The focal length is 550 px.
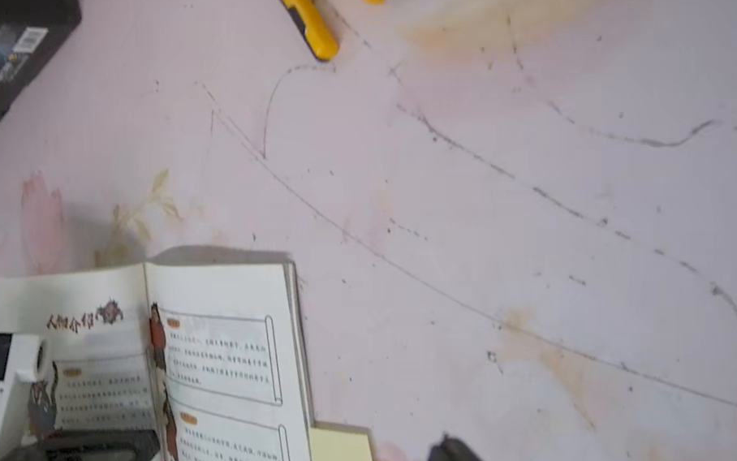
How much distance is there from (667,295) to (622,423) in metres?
0.05

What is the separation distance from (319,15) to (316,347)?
0.18 metres

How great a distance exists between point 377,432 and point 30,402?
26.0cm

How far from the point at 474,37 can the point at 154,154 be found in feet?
0.84

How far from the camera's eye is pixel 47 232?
51.9 cm

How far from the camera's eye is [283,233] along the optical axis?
33.3 cm

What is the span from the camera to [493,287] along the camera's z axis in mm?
269

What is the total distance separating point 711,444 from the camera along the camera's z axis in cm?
23.8

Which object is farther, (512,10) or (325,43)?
(325,43)

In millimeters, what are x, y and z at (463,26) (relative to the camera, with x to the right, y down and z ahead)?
(41, -87, 258)

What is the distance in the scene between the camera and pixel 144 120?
40.0 centimetres

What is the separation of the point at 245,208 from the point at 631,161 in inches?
8.26

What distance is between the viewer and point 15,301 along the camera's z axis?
1.415 feet

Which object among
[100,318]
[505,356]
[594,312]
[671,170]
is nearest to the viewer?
[671,170]

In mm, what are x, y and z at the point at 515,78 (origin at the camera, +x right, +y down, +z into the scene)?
(59, -62, 250)

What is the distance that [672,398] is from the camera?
0.792 ft

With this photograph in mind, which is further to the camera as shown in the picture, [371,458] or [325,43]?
[371,458]

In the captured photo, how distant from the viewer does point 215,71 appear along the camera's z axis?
0.35 meters

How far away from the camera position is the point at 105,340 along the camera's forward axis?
0.41 m

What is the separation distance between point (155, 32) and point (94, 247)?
20.1 cm

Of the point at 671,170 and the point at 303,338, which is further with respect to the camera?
the point at 303,338

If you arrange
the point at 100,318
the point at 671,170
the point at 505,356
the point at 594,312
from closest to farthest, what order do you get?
the point at 671,170 → the point at 594,312 → the point at 505,356 → the point at 100,318

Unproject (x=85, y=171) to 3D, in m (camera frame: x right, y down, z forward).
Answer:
(-0.263, -0.050, 0.462)
